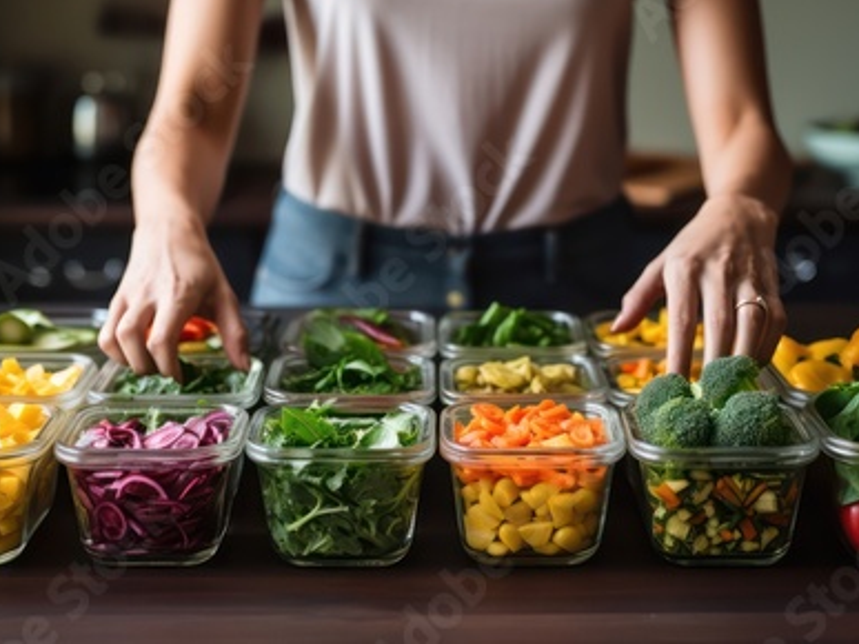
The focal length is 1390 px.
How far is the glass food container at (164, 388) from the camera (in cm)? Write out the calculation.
Opposite edges: (96, 378), (262, 384)
Physical span ~ 16.2 cm
Span in the image = sqrt((262 - 96)**2 + (384 - 378)**2) = 166 px
Depth = focal length * physical span / span in the image = 1390 * 16.2 / 166 = 135.7 cm
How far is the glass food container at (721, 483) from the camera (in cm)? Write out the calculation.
Opposite edges: (627, 455), (818, 455)
Physical span ~ 15.2 cm
Span in the image = 818 - 627 = 191 px
Depth = focal length * physical span / span in the image = 1390 * 15.2 / 191 = 110.6 cm
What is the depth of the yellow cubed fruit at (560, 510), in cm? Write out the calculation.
Opposite edges: (561, 493), (561, 527)
Physical span ~ 2.7 cm
Span in the image = 527 - 493 = 34 px
Depth = focal length * physical span / span in the image = 1390 * 2.7 / 34 = 110.4 cm
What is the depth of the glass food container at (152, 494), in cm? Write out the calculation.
Opposite edges: (55, 455), (243, 455)
Physical span ~ 15.1 cm
Span in the image = 243 - 55 = 188 px
Depth = focal length * physical span / span in the image = 1390 * 15.1 / 188 = 111.6 cm
